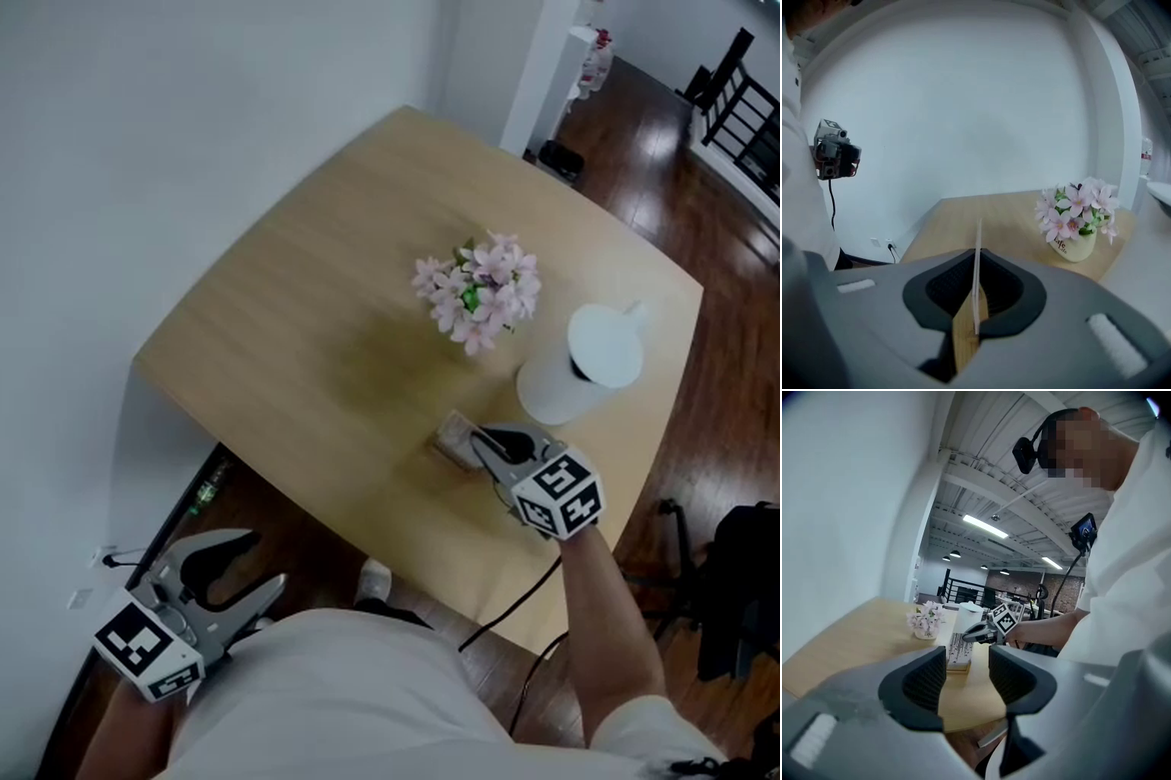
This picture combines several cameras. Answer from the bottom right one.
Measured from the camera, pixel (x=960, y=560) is 405.0cm away.
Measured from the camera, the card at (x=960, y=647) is 40.3cm away.
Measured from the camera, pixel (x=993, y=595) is 302.7cm away.
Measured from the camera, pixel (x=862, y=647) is 28.9cm away.
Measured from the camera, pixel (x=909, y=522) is 103.4cm away.
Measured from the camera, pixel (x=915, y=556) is 123.3cm away.
